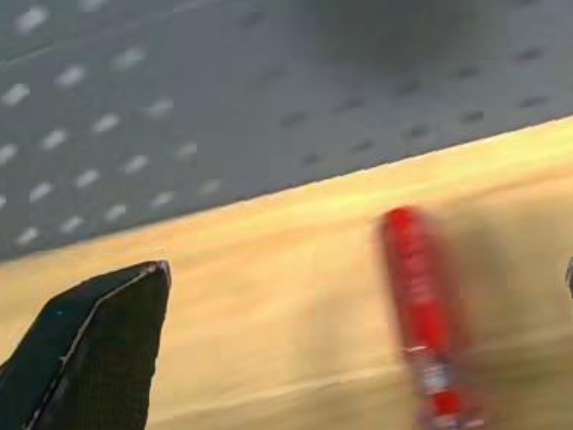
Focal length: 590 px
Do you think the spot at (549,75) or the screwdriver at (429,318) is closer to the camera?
screwdriver at (429,318)
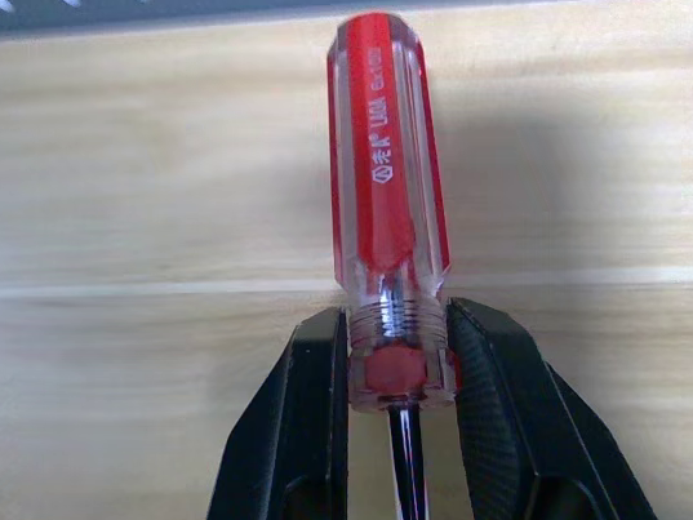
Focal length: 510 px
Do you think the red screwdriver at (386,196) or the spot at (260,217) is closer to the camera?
red screwdriver at (386,196)
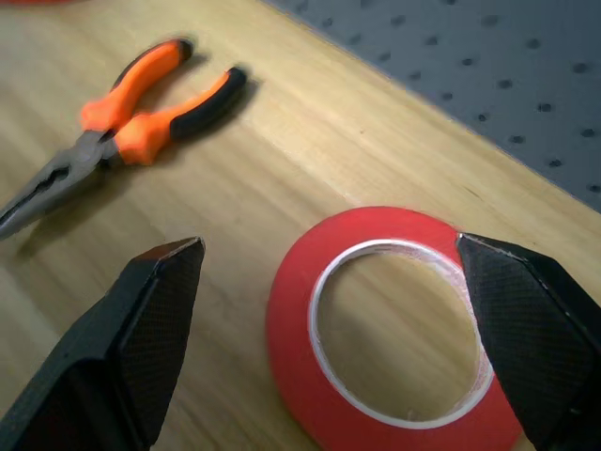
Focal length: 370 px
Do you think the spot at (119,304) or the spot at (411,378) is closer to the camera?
spot at (119,304)
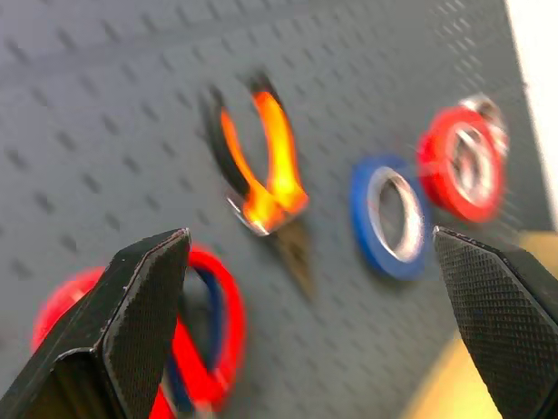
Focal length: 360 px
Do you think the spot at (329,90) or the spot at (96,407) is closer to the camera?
spot at (96,407)
